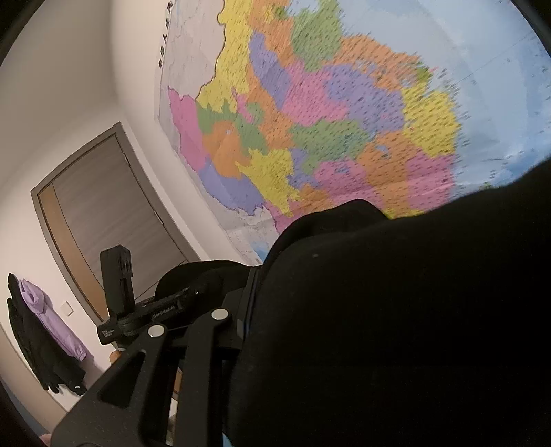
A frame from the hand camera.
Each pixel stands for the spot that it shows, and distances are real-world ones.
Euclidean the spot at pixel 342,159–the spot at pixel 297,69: 10.8 cm
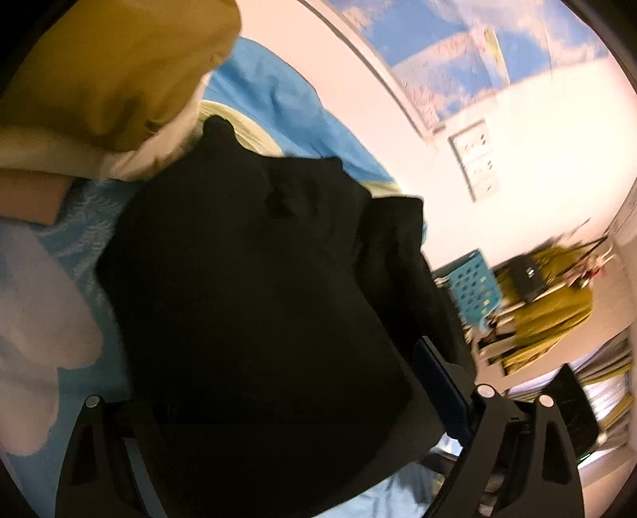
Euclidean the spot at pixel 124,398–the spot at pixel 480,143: 56.3 cm
